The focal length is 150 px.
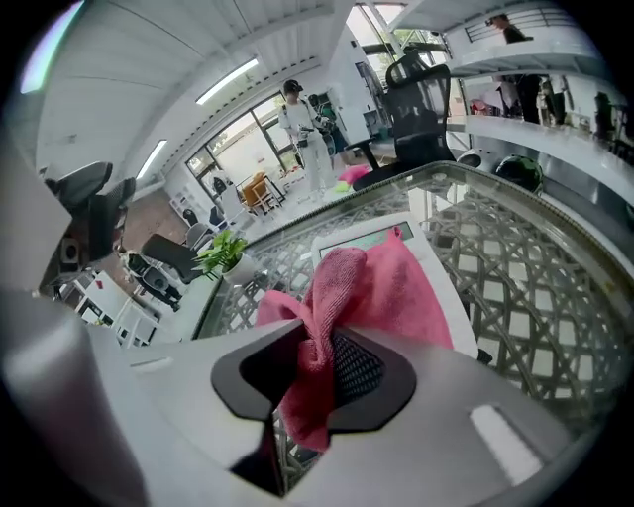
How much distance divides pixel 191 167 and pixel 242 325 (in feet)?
18.78

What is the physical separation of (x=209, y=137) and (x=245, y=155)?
4.106 feet

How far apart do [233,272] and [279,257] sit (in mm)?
96

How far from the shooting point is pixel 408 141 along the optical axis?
1.402ft

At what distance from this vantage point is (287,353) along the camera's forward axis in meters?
0.08

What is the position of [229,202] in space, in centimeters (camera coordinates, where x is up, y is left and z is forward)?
(57.4, 113.3, 170.9)

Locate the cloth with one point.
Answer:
[362,288]

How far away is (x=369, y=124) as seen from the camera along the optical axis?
3.04 metres

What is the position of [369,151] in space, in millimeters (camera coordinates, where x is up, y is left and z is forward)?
(701, -375, 944)

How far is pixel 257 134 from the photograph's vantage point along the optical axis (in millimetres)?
3321

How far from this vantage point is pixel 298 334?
0.09 meters

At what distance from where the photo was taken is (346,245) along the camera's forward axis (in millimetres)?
155

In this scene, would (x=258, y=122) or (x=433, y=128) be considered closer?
(x=433, y=128)

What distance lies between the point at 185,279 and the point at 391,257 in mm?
1920

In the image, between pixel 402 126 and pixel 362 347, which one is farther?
pixel 402 126

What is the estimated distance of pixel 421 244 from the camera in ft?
0.40

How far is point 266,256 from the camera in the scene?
32.5 centimetres

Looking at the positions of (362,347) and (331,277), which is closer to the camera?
(362,347)
